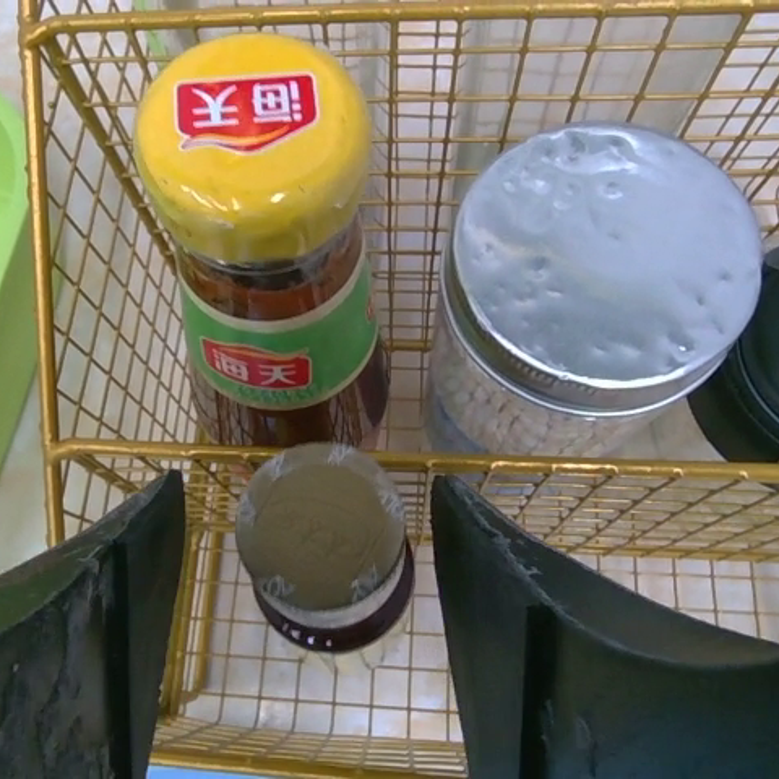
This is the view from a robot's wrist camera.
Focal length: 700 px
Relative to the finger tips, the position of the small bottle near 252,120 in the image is higher.
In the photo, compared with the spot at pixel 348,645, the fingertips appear higher.
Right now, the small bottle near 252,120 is 3 inches from the gripper tips.
